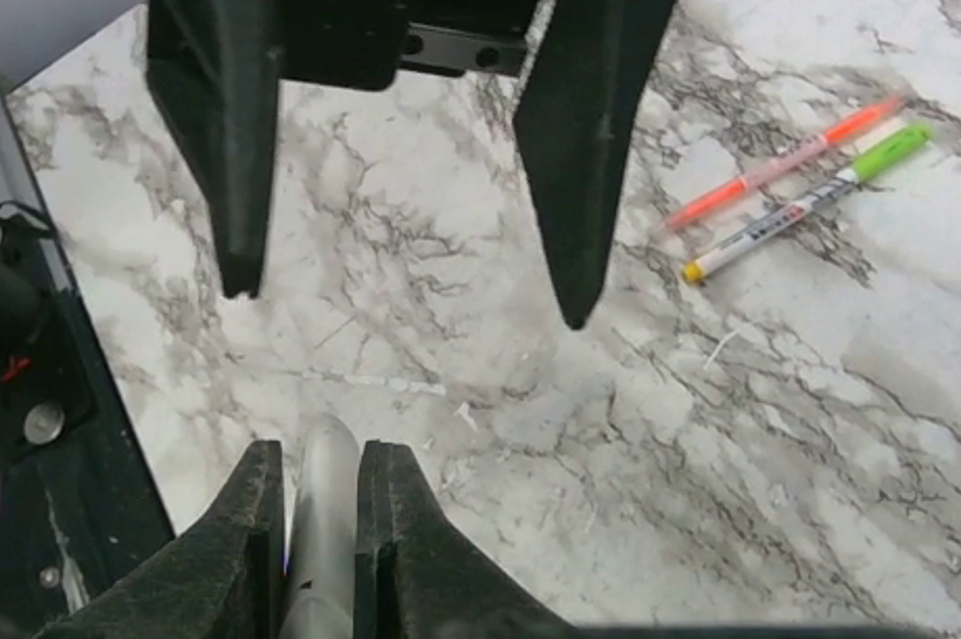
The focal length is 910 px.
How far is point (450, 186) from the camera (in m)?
0.556
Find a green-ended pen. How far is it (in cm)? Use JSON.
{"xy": [895, 149], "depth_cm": 46.0}
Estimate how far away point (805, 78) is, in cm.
50.5
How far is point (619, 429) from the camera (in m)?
0.453
